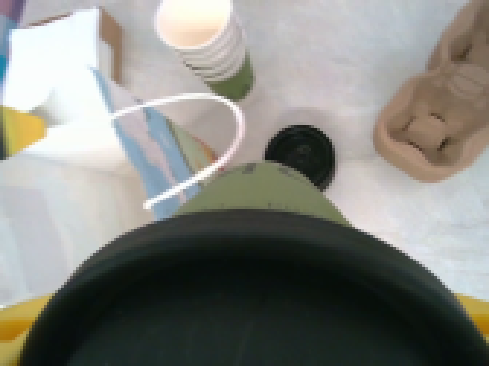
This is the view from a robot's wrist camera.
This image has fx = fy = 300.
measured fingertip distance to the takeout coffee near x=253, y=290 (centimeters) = 4.3
